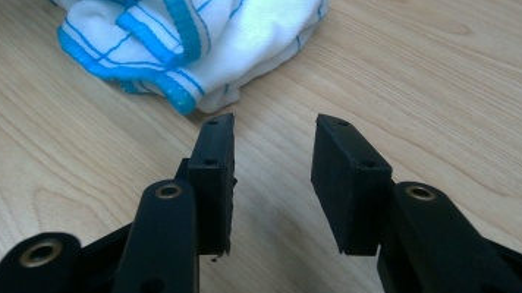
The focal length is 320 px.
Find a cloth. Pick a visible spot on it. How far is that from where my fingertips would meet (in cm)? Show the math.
Where the fingertips would meet: at (267, 151), depth ≈ 11.2 cm
Cloth: at (188, 21), depth ≈ 10.1 cm
Ahead = object depth - fingertip depth = 10.1 - 11.2 = -1.1 cm
Right of the fingertips ≈ -2.6 cm
Down from the fingertips ≈ -4.2 cm
Distance = sqrt(ahead^2 + right^2 + down^2) = sqrt((-1.1)^2 + (-2.6)^2 + (-4.2)^2) = 5.1 cm
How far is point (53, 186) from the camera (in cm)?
12.9
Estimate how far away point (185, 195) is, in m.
0.07
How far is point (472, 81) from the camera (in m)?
0.17
